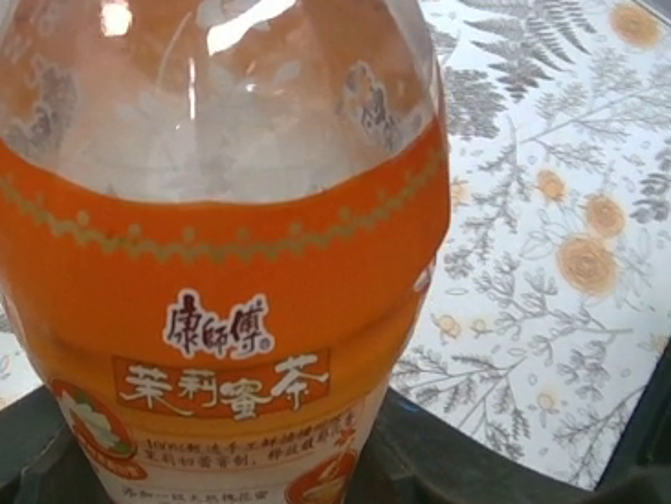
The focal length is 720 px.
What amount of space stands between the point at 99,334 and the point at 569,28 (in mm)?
549

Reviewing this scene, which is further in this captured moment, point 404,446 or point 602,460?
point 602,460

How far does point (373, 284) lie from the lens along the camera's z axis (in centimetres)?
7.3

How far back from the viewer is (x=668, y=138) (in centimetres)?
53.6

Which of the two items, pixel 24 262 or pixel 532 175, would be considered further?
pixel 532 175

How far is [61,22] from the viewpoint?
67 millimetres

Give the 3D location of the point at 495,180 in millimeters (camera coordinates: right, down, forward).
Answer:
(100, -45, 476)

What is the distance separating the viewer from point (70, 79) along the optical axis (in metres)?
0.065

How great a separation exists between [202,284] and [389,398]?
0.158 ft

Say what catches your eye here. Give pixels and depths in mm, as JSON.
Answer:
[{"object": "orange label", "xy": [209, 272], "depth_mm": 65}]

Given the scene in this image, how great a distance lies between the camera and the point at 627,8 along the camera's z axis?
0.579m

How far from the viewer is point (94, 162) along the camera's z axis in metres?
0.064

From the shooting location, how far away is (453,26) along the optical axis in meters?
0.519

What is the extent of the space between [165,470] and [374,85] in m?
0.050

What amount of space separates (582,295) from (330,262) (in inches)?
16.51

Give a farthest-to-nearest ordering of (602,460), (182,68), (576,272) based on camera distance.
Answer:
1. (576,272)
2. (602,460)
3. (182,68)

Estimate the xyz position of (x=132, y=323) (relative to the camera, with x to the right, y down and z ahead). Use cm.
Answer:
(-1.9, 0.7, 6.7)

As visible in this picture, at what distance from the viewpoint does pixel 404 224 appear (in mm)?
74
